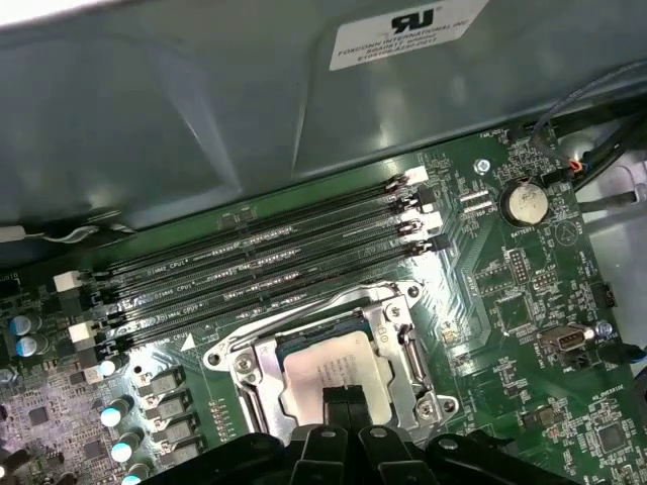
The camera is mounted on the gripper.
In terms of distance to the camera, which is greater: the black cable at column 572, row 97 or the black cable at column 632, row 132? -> black cable at column 632, row 132
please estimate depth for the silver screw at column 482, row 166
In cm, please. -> 19.3
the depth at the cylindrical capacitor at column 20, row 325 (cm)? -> 15.9
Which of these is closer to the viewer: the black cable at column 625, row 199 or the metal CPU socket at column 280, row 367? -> metal CPU socket
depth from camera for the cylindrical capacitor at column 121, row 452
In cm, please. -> 16.0
